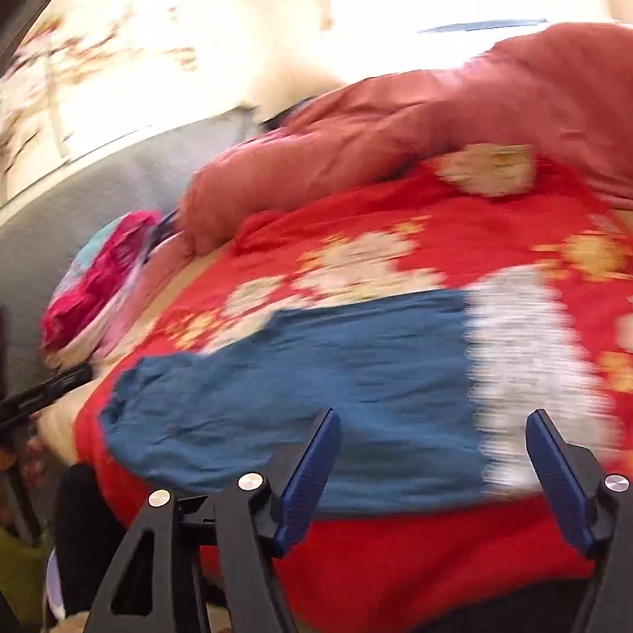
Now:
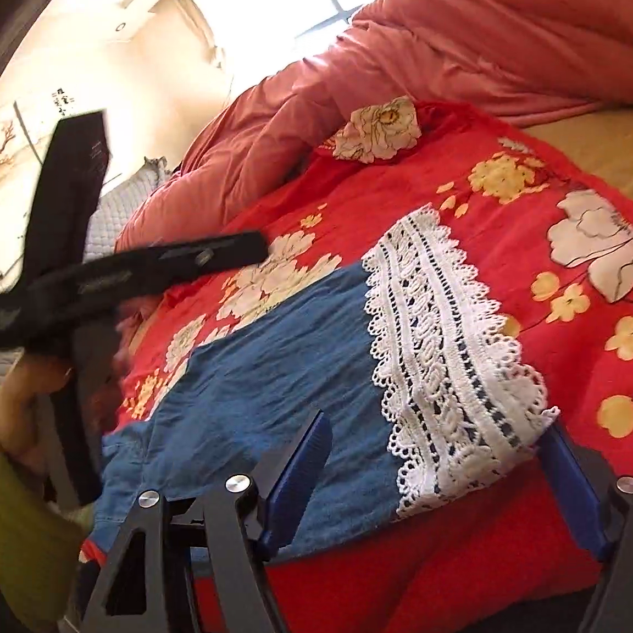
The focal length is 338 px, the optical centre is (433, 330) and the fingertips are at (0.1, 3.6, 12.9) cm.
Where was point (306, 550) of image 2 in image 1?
[391, 508]
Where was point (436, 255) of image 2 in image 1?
[539, 312]
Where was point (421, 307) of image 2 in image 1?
[522, 351]
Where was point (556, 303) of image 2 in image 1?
[616, 377]
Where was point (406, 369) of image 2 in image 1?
[501, 395]
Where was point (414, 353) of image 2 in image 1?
[510, 385]
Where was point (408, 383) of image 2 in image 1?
[501, 406]
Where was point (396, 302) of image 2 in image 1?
[501, 339]
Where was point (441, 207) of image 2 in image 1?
[539, 265]
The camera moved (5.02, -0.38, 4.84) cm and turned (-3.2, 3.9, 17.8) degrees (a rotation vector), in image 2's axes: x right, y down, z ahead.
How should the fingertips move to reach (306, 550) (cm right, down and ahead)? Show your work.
In image 1: (391, 508)
Lens distortion: too large to triangulate
Estimated depth ≈ 12.2 cm
Right of the camera ≈ -5.8 cm
Down from the camera ≈ 10.0 cm
Offset = (right, down, depth) - fingertips = (-5.8, 10.0, 12.2) - (0.1, 3.6, 12.9) = (-5.9, 6.4, -0.7) cm
Between the fingers? no
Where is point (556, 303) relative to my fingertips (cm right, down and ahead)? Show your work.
In image 1: (616, 377)
Lens distortion: too large to triangulate
Estimated depth ≈ 15.4 cm
Right of the camera ≈ 5.9 cm
Down from the camera ≈ -1.3 cm
Offset = (right, down, depth) - fingertips = (5.9, -1.3, 15.4) - (0.1, 3.6, 12.9) = (5.8, -4.9, 2.5) cm
Between the fingers? no
